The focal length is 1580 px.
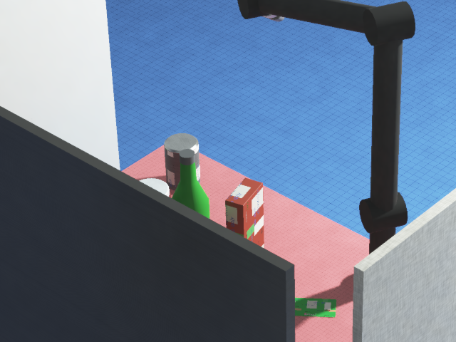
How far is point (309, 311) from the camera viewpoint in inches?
121.93

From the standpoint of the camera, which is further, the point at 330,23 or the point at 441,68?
the point at 441,68

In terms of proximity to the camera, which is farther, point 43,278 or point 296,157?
point 296,157

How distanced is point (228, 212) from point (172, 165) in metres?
0.304

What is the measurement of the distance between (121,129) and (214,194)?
1.608m

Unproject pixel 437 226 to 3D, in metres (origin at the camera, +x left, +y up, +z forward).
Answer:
(-0.348, -0.091, 2.621)

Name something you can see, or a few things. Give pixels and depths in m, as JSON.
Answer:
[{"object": "card", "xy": [315, 307], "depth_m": 3.105}]

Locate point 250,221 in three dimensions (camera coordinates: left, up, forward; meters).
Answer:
(-0.045, -0.100, 3.151)

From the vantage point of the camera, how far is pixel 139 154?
15.970ft

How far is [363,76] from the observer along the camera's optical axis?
519.3cm

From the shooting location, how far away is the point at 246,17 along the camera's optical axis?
3.104m

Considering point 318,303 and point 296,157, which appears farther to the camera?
point 296,157

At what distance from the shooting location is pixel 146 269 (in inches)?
101.32

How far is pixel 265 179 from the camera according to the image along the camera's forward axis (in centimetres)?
474.2

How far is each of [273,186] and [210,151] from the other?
0.267m

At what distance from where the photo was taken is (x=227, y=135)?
194.54 inches

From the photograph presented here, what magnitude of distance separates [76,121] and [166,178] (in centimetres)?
31.8

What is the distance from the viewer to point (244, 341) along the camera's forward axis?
2.473 metres
